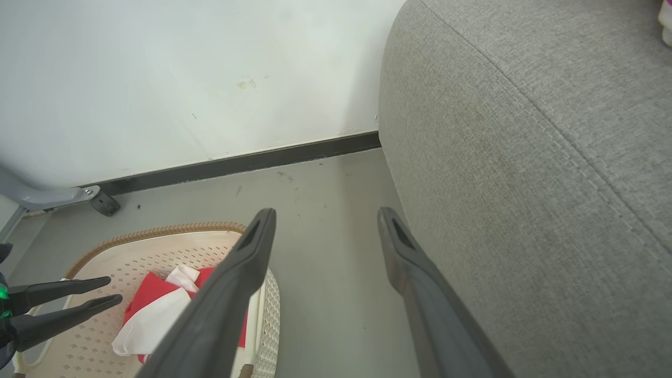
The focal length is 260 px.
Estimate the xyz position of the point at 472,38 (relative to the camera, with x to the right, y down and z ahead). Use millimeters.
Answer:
(106, -132, 195)

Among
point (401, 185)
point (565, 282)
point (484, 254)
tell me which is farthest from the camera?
point (401, 185)

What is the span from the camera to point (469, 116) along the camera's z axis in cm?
17.9

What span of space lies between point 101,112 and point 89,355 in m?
0.44

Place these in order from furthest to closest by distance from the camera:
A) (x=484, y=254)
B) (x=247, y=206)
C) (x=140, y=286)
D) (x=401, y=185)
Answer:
(x=247, y=206) > (x=140, y=286) > (x=401, y=185) > (x=484, y=254)

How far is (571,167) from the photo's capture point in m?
0.12

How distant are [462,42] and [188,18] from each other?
40.6 centimetres

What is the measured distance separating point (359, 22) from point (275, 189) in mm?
365

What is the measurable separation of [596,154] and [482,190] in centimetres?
6.0

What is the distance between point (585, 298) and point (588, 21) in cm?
16.7

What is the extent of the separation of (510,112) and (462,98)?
46 millimetres

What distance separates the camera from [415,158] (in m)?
0.28

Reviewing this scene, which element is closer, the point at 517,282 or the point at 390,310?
the point at 517,282

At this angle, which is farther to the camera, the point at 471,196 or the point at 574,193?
the point at 471,196

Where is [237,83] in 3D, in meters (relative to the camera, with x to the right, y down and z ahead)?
(-0.182, -0.229, 0.469)

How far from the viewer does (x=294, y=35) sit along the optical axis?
0.41 metres

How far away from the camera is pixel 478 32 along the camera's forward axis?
19.4 cm

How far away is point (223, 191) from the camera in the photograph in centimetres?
61.8

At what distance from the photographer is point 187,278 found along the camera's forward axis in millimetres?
446

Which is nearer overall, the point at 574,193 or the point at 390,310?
the point at 574,193

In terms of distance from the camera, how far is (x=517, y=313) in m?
0.14

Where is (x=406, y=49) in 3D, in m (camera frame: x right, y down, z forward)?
(0.078, -0.177, 0.284)

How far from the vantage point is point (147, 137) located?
1.793ft
